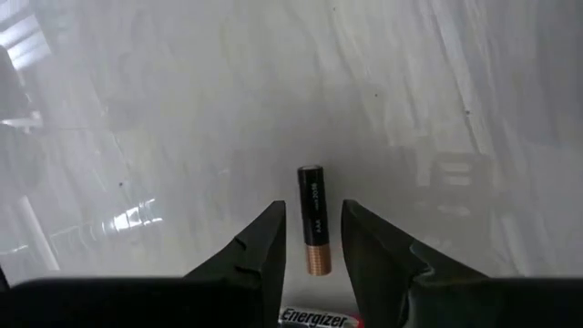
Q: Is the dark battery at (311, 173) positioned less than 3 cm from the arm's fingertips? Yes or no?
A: yes
